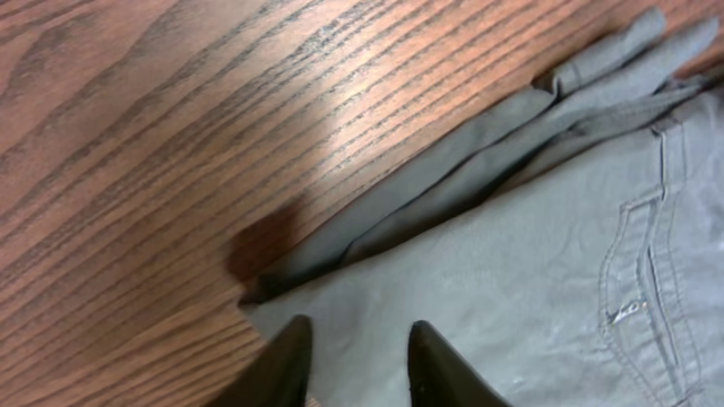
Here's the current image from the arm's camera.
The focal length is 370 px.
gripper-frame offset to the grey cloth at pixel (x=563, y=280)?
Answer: Right 115 millimetres; down 59 millimetres; forward 97 millimetres
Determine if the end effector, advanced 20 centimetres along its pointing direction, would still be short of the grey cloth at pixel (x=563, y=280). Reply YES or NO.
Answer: NO
